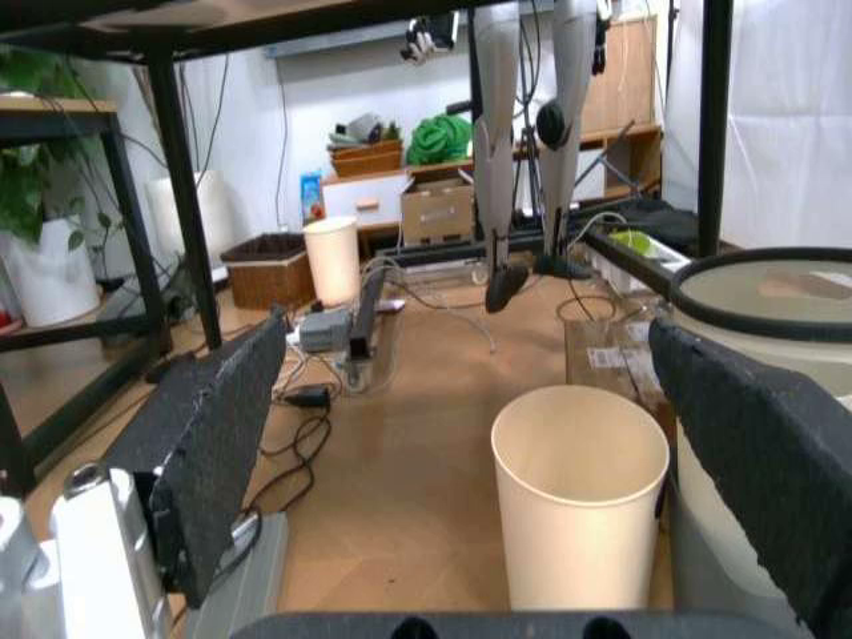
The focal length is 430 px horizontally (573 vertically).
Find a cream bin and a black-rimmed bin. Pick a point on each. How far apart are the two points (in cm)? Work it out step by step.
Cream bin: at (581, 511), depth: about 50.2 cm
Black-rimmed bin: at (771, 301), depth: about 50.5 cm
Gap in the image plane: about 29.3 cm
Depth gap = 50.5 - 50.2 = 0.3 cm
Straight-line distance = sqrt(gap in the image plane^2 + depth gap^2) = sqrt(29.3^2 + 0.3^2) = 29.3 cm
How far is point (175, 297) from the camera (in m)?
2.05
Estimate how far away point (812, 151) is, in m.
1.39
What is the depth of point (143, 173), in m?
2.68
